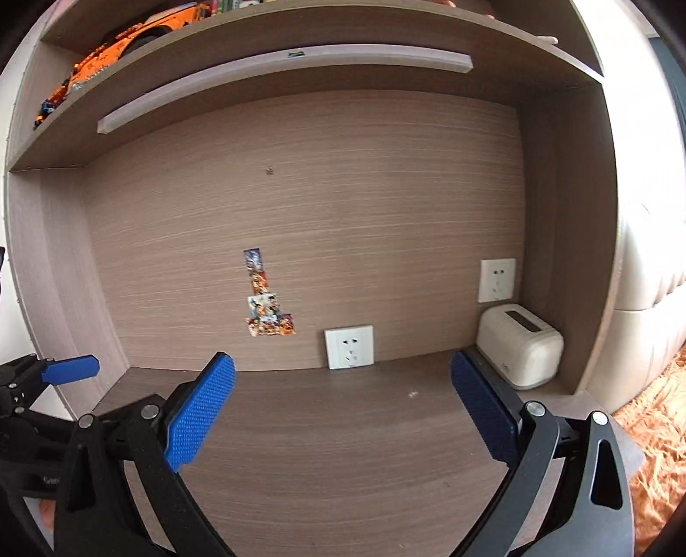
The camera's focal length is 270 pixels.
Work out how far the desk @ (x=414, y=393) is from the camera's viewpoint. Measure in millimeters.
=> 404 mm
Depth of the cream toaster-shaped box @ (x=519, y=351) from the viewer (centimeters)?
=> 34.6 cm
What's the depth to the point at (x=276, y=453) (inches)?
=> 11.9 in
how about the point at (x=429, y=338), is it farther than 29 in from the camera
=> no
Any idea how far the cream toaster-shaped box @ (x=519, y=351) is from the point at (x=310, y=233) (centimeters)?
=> 38.9 cm
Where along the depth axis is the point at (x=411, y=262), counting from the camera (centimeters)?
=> 44.7 cm
